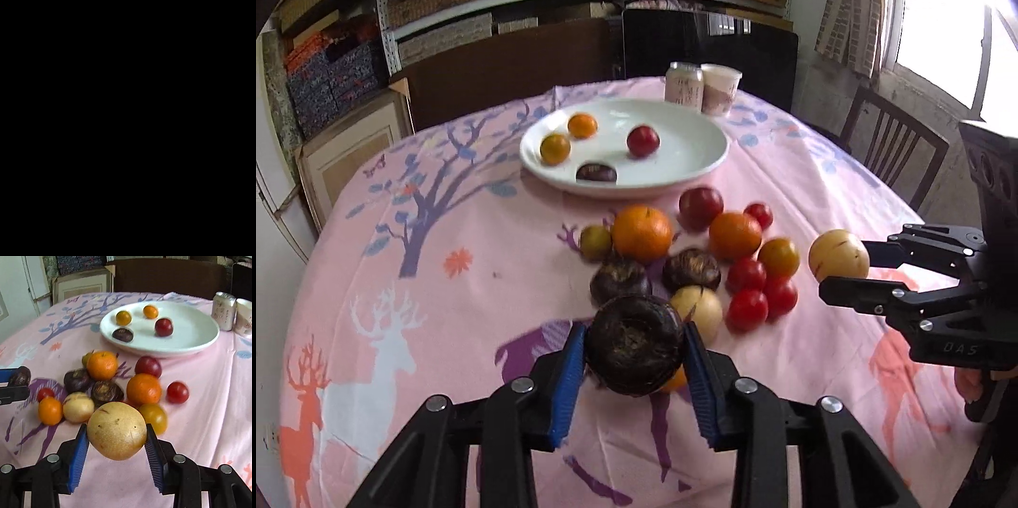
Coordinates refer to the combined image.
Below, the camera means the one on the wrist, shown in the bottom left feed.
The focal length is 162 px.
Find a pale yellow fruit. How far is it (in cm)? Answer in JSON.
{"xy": [116, 430], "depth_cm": 9.7}
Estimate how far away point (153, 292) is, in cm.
102.7
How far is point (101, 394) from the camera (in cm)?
20.8
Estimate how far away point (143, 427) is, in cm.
10.6
